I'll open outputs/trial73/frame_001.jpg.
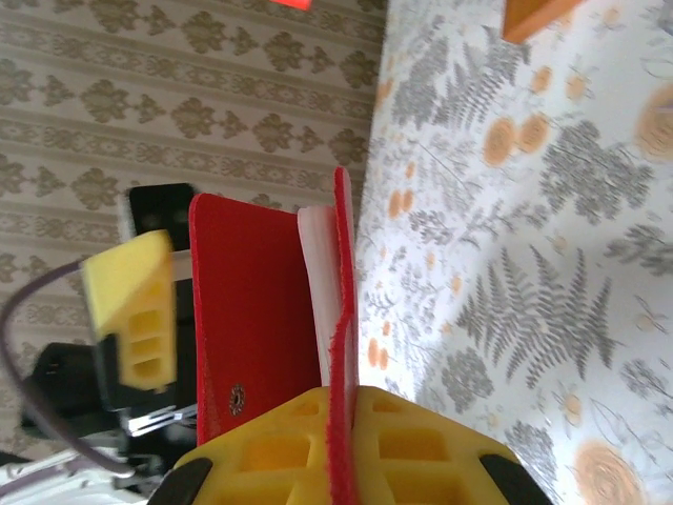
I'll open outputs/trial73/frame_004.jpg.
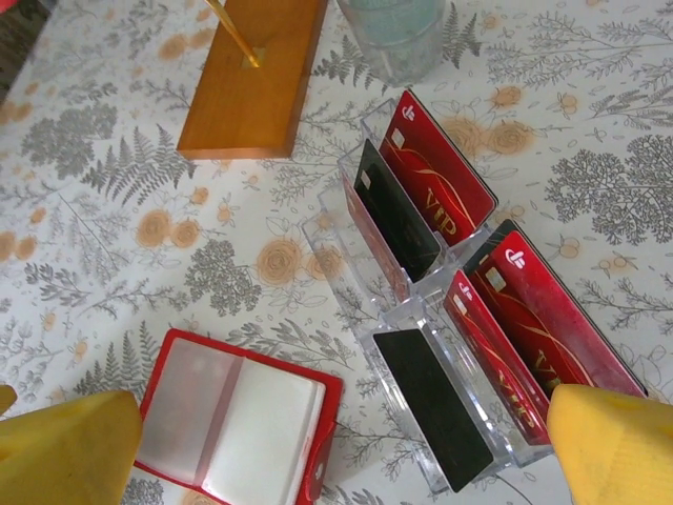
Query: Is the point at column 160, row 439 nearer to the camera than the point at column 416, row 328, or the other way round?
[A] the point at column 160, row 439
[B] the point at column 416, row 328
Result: B
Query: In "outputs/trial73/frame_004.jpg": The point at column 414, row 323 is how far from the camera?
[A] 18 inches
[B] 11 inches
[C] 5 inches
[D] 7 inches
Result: B
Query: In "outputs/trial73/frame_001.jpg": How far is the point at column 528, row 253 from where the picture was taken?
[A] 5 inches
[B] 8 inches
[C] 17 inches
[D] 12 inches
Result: D
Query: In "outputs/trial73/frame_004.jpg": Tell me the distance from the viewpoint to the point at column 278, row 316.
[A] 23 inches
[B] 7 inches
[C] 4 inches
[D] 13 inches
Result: D
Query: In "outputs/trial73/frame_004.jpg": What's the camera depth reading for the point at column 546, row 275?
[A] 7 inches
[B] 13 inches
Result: A
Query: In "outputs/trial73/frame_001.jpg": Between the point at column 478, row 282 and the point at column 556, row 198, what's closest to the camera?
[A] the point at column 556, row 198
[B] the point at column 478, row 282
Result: A
